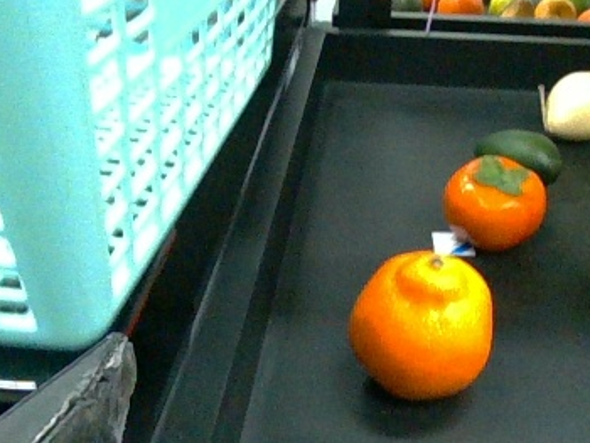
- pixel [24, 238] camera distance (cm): 22.7
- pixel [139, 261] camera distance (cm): 29.6
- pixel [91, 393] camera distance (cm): 8.7
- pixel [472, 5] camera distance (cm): 97.9
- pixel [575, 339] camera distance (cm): 49.7
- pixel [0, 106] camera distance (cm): 19.9
